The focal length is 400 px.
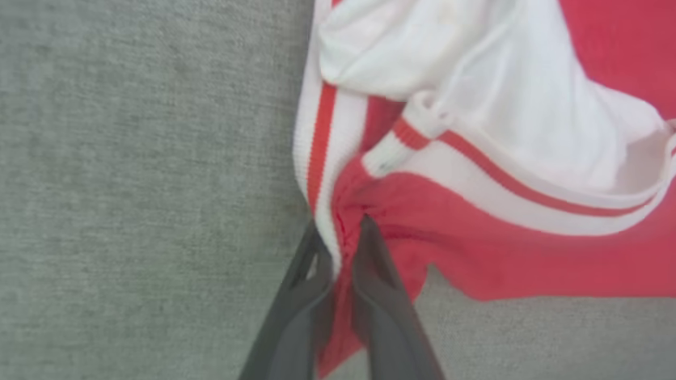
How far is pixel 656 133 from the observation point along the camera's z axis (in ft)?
0.473

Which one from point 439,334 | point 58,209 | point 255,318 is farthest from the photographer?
point 439,334

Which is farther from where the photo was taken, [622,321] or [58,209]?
[622,321]

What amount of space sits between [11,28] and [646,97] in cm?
21.1

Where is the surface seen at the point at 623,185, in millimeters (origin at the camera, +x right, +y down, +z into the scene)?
(101, -2, 133)

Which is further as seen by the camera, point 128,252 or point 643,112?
point 643,112

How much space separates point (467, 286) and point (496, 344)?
0.140 ft

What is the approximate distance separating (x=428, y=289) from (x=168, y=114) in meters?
0.111

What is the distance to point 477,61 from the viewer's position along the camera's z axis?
109mm

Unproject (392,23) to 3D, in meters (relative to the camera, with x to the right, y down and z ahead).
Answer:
(0.015, -0.046, 0.108)

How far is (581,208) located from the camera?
0.413ft

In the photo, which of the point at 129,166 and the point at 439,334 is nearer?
the point at 129,166

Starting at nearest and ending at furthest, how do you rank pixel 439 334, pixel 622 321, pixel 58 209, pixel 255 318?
1. pixel 58 209
2. pixel 255 318
3. pixel 439 334
4. pixel 622 321

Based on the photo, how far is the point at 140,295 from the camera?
117mm

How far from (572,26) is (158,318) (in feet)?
0.547

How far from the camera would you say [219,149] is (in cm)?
12.0

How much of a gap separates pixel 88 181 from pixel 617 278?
0.205m

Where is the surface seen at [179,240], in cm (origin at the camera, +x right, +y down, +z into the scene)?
(-4.7, 1.5, 11.9)

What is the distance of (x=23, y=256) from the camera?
10.7 centimetres

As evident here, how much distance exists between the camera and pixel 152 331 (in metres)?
0.119

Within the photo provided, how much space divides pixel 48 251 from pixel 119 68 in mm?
54

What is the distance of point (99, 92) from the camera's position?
0.110m

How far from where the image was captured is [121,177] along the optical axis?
0.113 metres
